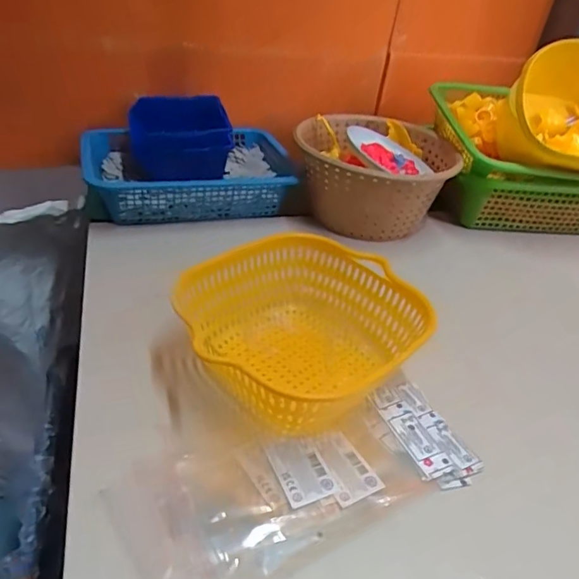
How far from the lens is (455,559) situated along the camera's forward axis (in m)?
0.36

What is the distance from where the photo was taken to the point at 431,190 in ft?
2.15

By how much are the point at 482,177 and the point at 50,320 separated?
0.73 metres

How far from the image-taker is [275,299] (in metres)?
0.54

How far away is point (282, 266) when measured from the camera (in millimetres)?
524

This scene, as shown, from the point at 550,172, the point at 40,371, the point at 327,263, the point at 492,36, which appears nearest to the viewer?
the point at 327,263

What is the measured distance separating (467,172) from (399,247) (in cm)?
14.6

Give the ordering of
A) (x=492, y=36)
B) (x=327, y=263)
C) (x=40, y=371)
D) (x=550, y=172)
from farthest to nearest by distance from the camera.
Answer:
(x=492, y=36) → (x=40, y=371) → (x=550, y=172) → (x=327, y=263)

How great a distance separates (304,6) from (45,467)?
0.75m

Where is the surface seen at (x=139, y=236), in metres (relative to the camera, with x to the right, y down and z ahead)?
(-0.199, -0.071, 0.666)

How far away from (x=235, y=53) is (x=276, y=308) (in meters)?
0.40

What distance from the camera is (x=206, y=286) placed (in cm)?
46.4

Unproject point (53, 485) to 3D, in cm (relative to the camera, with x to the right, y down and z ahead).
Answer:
(-32.9, 27.3, 69.9)

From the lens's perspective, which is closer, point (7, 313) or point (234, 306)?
point (234, 306)

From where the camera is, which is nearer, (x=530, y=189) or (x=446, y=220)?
(x=530, y=189)

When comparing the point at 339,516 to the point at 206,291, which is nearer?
the point at 339,516

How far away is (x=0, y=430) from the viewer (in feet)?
3.18

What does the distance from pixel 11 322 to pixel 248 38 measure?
55.1 centimetres

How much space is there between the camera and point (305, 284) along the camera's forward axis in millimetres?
544

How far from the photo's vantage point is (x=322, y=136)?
775mm

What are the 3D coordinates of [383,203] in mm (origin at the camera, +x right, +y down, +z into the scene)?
(120, -110, 640)

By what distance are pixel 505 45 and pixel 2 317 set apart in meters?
1.01

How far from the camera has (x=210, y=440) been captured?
1.327 ft
